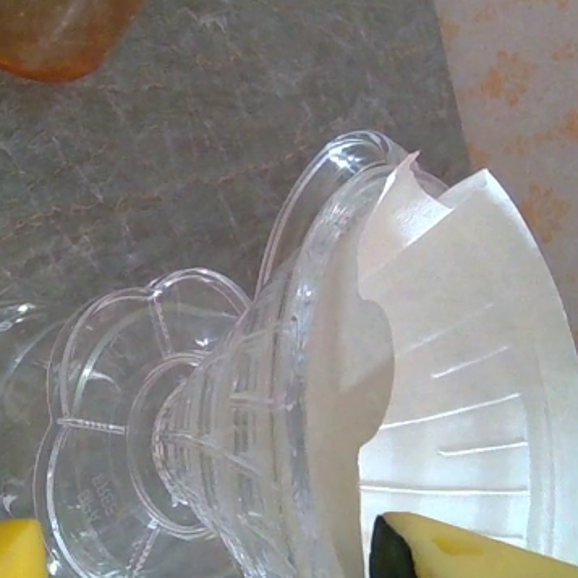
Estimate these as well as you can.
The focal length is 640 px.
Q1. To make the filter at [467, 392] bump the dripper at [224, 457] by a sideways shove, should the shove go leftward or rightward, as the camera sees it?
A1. leftward

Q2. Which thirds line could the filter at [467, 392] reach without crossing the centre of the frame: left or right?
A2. right

